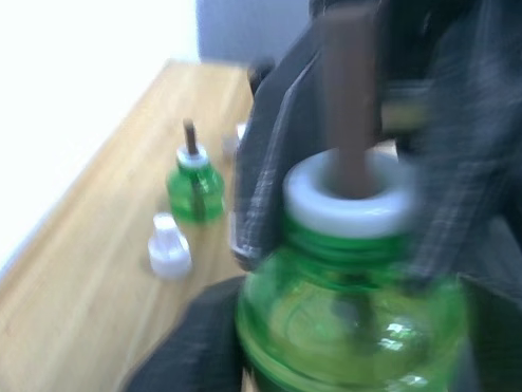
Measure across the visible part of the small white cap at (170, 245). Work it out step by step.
Physical span ≈ 2.9 cm
Opposite edges: (148, 248), (187, 243)
Apparent span = √((187 − 148)² + (248 − 243)²) = 39 px
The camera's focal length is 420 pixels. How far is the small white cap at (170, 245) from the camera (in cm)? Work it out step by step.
Depth = focal length × physical span / apparent span = 420 × 2.9 / 39 = 31.2 cm
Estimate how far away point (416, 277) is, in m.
0.07
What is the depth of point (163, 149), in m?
0.44
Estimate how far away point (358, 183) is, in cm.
7.1
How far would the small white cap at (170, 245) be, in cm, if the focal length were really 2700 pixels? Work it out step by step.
Depth = focal length × physical span / apparent span = 2700 × 2.9 / 39 = 200.8 cm
